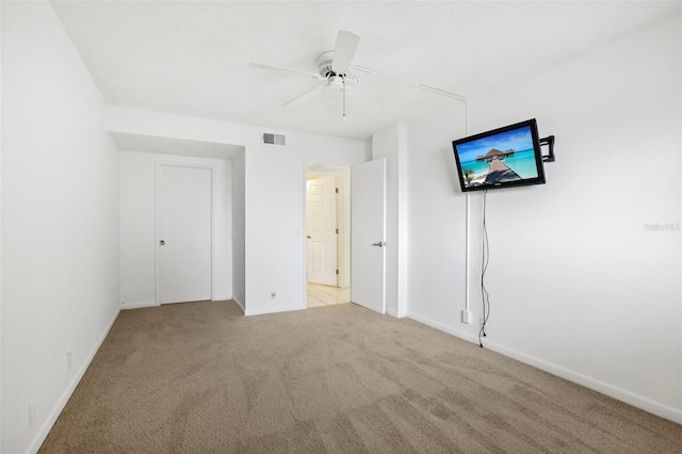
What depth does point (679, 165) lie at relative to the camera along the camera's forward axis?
1.99m

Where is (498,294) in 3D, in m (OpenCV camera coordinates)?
(1.48, 0.64, 3.06)

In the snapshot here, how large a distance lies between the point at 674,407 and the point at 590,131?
73.6 inches

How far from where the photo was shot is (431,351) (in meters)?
3.07

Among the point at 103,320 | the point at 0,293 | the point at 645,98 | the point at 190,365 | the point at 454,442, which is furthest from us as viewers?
the point at 103,320

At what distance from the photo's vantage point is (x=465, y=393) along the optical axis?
2301 mm

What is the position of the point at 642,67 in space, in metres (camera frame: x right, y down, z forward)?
(2.00, -1.06, 2.15)

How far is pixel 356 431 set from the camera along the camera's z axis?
1896 millimetres

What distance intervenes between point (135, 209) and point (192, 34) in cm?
325

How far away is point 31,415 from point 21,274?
734 millimetres

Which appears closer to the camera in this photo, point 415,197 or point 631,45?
point 631,45

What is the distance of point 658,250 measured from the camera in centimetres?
207

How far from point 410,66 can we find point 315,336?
9.00 feet

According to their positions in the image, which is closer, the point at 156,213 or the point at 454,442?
the point at 454,442

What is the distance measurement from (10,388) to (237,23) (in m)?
2.27

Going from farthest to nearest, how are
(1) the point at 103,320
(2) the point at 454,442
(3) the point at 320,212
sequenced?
(3) the point at 320,212 → (1) the point at 103,320 → (2) the point at 454,442

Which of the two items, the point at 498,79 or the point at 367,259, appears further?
the point at 367,259

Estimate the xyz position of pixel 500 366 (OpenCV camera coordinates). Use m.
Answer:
(1.35, 1.18, 2.75)

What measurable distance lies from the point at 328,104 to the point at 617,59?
2.38 metres

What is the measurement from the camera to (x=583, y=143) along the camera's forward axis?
2434mm

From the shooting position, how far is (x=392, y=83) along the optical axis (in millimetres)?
2959

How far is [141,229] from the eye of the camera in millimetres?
4625

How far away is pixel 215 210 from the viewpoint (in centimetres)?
509
